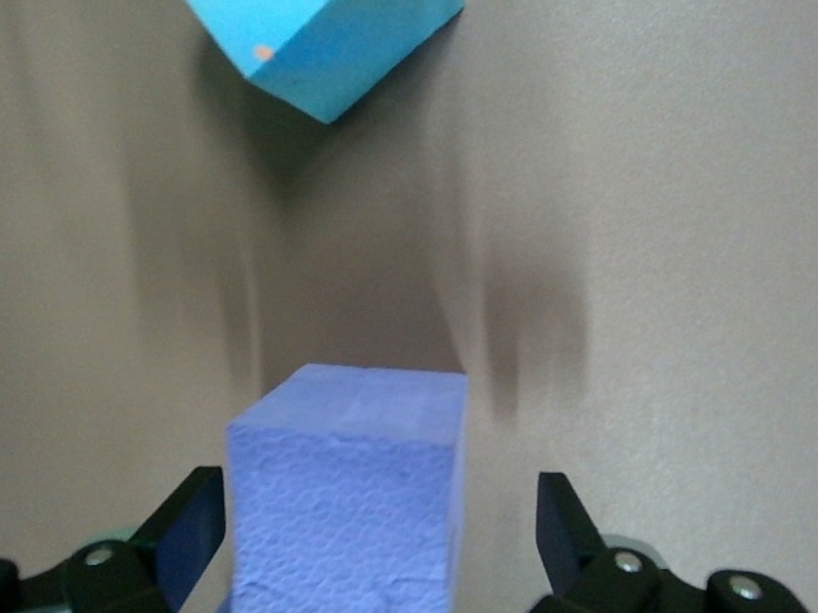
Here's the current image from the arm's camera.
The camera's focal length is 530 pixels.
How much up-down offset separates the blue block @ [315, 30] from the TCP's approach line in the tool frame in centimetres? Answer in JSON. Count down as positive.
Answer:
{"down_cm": -12.7}
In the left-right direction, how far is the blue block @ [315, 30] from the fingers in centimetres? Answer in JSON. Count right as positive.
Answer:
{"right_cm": -1.3}
